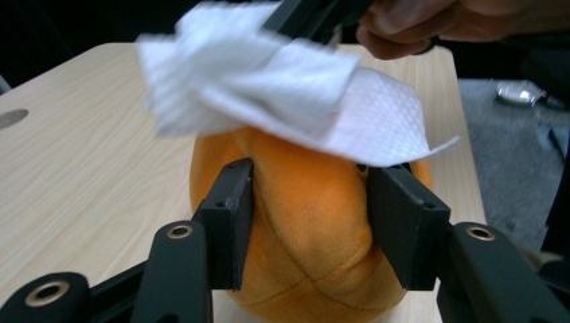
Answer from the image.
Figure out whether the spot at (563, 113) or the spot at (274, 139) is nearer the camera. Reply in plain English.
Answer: Between the spot at (274, 139) and the spot at (563, 113), the lens is nearest to the spot at (274, 139).
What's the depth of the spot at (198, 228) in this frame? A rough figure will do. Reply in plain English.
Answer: Judging by eye, the spot at (198, 228) is 7 cm from the camera.
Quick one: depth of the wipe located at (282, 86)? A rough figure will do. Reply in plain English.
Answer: The wipe located at (282, 86) is at a depth of 8 cm.
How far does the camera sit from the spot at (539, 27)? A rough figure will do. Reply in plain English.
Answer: Relative to the camera, the spot at (539, 27) sits at a depth of 17 cm.
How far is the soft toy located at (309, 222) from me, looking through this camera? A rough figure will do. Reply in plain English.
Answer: The range from the camera to the soft toy located at (309, 222) is 8 cm.
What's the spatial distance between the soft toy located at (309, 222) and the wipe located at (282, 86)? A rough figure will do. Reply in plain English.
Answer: As the crow flies, the soft toy located at (309, 222) to the wipe located at (282, 86) is 4 cm.
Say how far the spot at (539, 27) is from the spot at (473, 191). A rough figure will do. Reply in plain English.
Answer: A string stretched from the spot at (539, 27) to the spot at (473, 191) would measure 11 cm.
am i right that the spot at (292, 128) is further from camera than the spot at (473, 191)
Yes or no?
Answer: no
